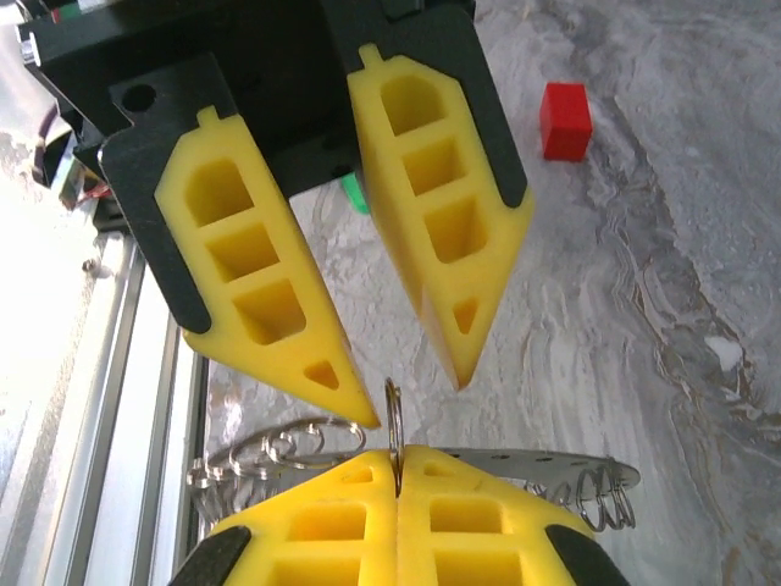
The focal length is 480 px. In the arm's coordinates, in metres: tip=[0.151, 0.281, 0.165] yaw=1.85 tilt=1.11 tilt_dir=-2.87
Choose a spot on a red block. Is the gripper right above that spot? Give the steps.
Red block: pixel (565, 116)
Where the gripper would land: (398, 582)
Error right in the picture ≈ 0.130 m
Error up in the picture ≈ 0.286 m
Picture right, in the arm's axes = (cos(yaw), sin(yaw)) = (cos(1.85), sin(1.85)) = (-0.276, 0.961)
Picture up, in the arm's axes = (-sin(yaw), cos(yaw)) = (-0.961, -0.276)
Move = error right × picture right + error up × picture up = 0.130 × (-0.276, 0.961) + 0.286 × (-0.961, -0.276) = (-0.311, 0.046) m
New position = tip + move = (0.151, 0.281) + (-0.311, 0.046) = (-0.160, 0.327) m
Distance to move = √((-0.311)² + 0.046²) = 0.314 m
Lined up (within 0.02 m)? 0.314 ≥ 0.02, so no
